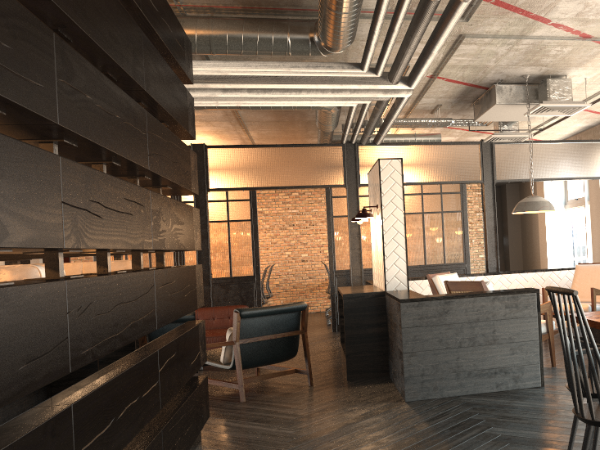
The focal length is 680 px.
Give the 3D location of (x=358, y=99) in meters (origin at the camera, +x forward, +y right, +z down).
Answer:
(6.77, 0.57, -1.23)

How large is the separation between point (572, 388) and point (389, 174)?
407cm

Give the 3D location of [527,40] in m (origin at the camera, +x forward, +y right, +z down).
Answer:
(6.04, 2.05, -1.72)

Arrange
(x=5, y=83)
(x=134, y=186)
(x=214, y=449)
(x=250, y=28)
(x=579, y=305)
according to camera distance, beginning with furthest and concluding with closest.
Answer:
(x=250, y=28), (x=214, y=449), (x=134, y=186), (x=579, y=305), (x=5, y=83)

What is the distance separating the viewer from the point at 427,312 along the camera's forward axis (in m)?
5.43

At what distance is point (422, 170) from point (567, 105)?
2.90 metres

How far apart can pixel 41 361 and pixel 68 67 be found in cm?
97

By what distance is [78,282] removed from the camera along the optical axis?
2505mm

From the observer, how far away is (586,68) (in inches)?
274

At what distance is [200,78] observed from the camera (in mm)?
6114

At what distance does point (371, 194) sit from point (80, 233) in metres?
5.32

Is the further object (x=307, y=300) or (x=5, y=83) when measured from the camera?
(x=307, y=300)

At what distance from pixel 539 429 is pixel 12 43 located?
140 inches

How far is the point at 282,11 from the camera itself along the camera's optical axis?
5507 millimetres

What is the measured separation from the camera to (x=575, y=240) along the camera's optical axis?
1278cm

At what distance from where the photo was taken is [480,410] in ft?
16.0

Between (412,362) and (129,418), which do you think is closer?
(129,418)

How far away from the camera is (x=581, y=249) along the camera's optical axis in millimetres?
12490

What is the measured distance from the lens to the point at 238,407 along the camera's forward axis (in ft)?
19.5

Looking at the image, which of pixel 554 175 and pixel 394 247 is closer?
pixel 394 247

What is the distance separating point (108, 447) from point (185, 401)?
1520 mm

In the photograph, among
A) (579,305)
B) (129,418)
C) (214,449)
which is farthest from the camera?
(214,449)

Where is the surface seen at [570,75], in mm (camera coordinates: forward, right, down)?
(7286, 2993, -1718)
